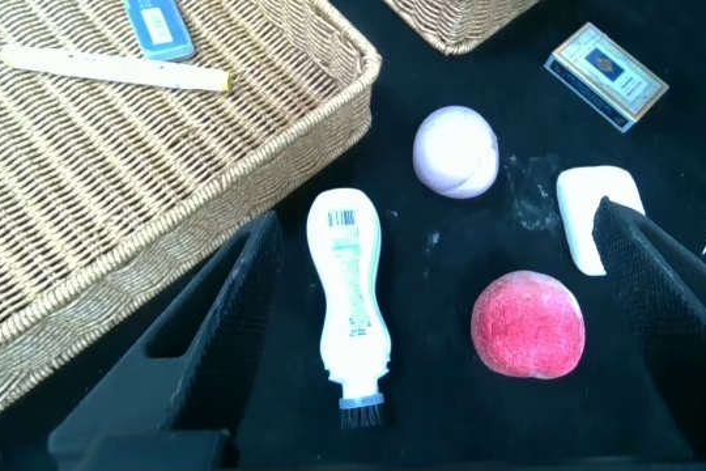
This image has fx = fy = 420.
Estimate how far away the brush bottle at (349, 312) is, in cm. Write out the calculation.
Real size ≈ 13.7 cm
Edge pixels: (339, 188), (358, 407)
Size in pixels = √((358 − 339)² + (407 − 188)²) = 220 px
Distance = focal length × real size / size in pixels = 420 × 13.7 / 220 = 26.2 cm
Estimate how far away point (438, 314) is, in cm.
29.7
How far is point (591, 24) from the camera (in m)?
0.398
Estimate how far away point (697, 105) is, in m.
0.405
